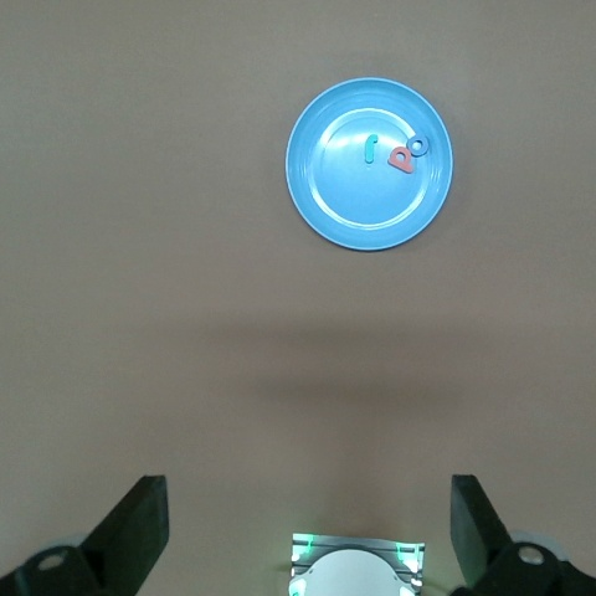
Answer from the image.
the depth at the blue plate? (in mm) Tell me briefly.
Maybe 599 mm.
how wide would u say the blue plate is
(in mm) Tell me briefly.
199 mm, roughly.
